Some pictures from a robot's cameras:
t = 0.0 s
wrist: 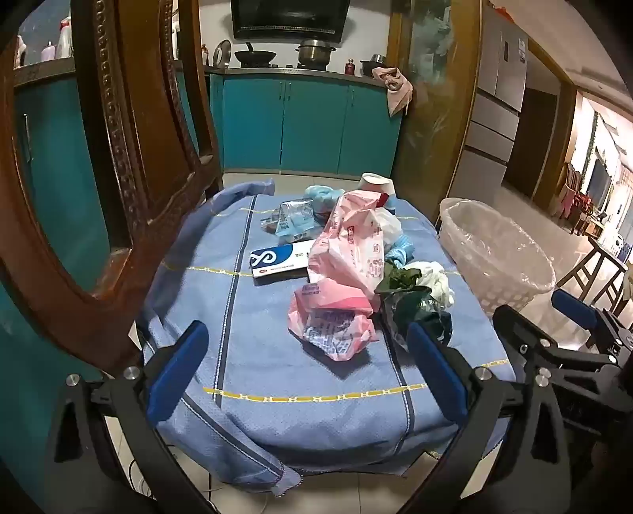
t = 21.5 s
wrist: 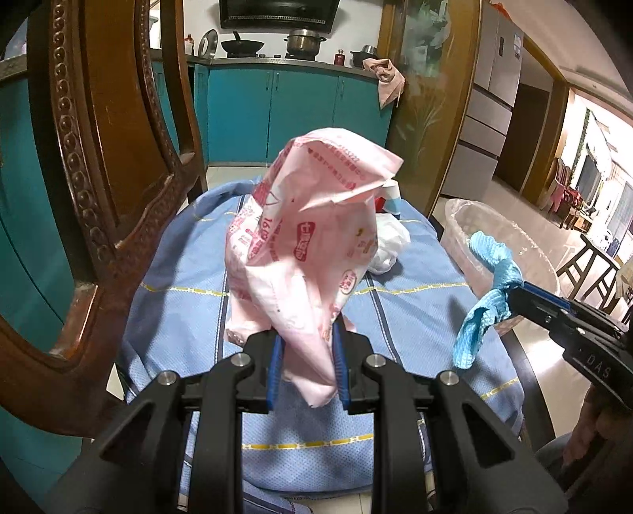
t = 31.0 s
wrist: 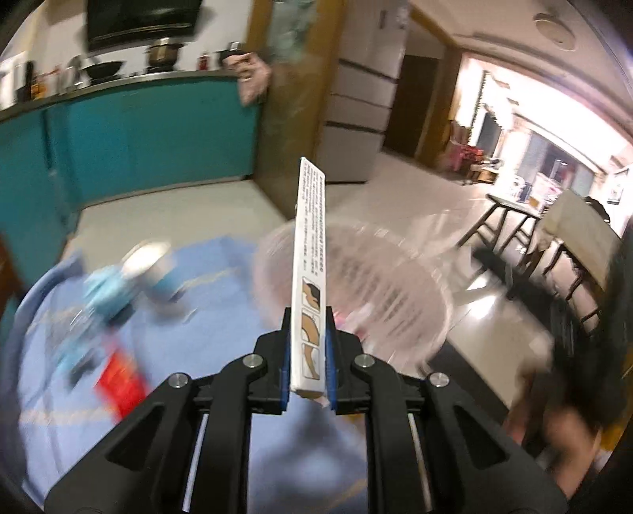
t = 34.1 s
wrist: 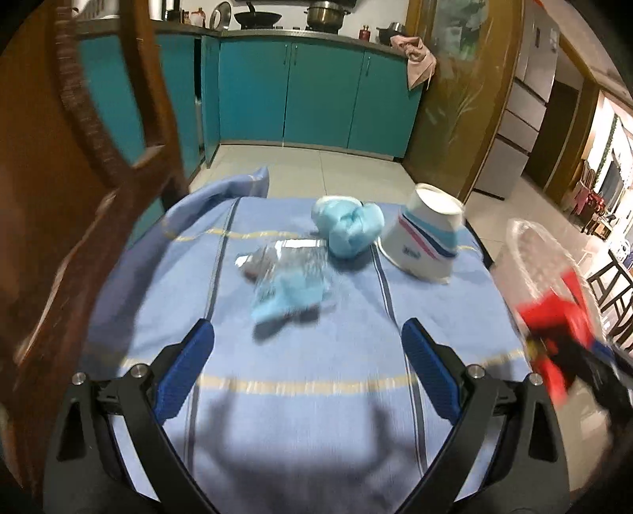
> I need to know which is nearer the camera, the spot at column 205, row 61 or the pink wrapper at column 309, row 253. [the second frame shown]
The pink wrapper at column 309, row 253
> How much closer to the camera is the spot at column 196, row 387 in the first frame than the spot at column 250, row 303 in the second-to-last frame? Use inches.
5.6 in
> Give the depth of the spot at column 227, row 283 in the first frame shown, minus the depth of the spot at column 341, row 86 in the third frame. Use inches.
-43.2 in
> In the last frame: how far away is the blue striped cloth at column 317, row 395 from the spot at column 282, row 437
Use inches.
1.6 in
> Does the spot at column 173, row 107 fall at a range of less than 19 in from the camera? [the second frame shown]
Yes
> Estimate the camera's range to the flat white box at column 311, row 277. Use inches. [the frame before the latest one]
4.1 in
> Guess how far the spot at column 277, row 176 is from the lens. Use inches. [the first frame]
66.9 in
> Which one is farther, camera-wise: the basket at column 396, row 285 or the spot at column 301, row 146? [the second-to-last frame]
The spot at column 301, row 146
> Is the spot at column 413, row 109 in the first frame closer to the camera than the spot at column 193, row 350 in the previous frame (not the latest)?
No
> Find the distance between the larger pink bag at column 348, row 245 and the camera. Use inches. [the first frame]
10.4 in
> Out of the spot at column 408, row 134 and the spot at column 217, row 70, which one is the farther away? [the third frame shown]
The spot at column 408, row 134
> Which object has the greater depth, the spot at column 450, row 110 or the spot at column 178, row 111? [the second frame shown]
The spot at column 450, row 110
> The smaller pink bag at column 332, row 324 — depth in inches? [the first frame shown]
8.2 in
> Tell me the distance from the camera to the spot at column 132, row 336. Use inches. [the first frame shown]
6.0 in
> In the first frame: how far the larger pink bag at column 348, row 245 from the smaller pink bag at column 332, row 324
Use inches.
3.7 in
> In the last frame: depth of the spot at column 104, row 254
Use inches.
5.1 in
